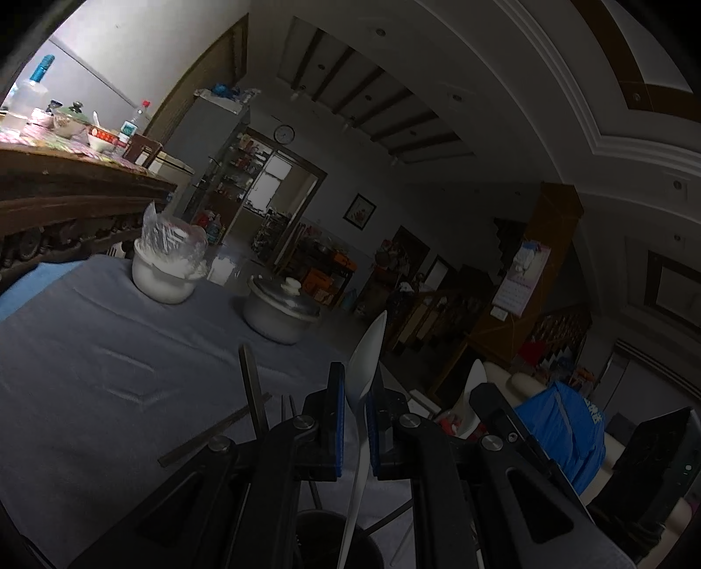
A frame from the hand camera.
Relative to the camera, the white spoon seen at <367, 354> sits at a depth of 11.4 cm.
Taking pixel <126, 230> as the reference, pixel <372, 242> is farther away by 464.9 cm.
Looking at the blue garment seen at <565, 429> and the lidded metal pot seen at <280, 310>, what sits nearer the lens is the lidded metal pot.
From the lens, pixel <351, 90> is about 266.8 cm away.
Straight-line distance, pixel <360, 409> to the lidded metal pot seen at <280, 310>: 52.1 cm.
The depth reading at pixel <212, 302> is 61.2 cm.
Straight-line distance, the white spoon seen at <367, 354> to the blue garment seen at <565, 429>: 153.8 cm.
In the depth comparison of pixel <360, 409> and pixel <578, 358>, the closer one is pixel <360, 409>.
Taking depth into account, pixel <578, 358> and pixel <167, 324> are 450.5 cm apart.
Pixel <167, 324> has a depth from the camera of 40.5 cm.
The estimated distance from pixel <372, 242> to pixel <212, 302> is 481.1 cm.
